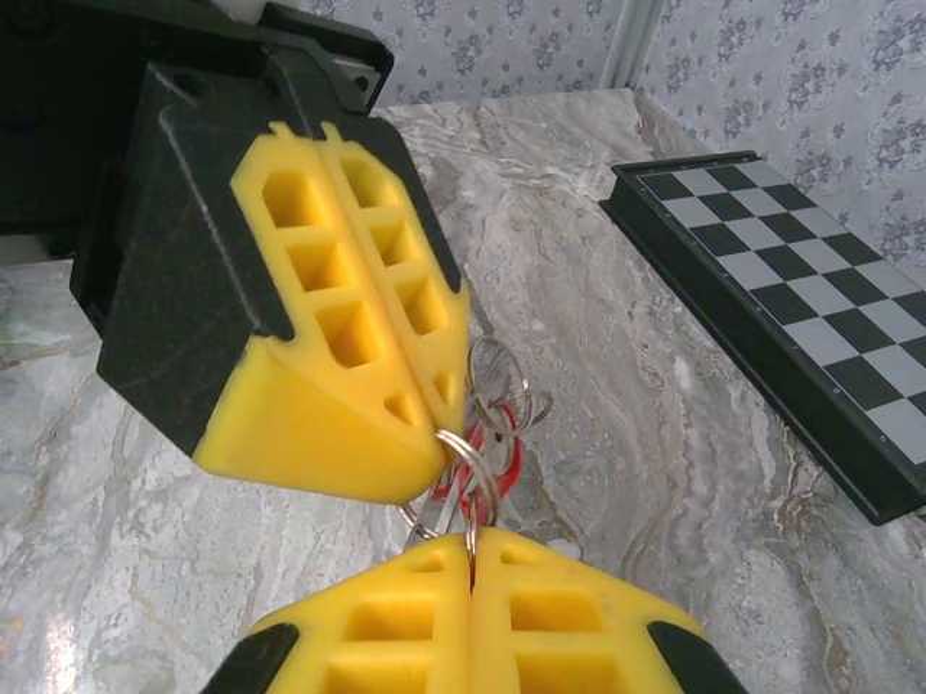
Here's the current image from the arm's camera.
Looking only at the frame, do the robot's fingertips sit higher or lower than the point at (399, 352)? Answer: lower
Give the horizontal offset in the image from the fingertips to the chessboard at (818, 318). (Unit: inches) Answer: right by 10.5 inches
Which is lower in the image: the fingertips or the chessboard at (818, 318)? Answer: the fingertips
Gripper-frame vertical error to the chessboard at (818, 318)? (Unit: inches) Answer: down by 3.5 inches
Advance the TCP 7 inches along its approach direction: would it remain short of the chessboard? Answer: yes
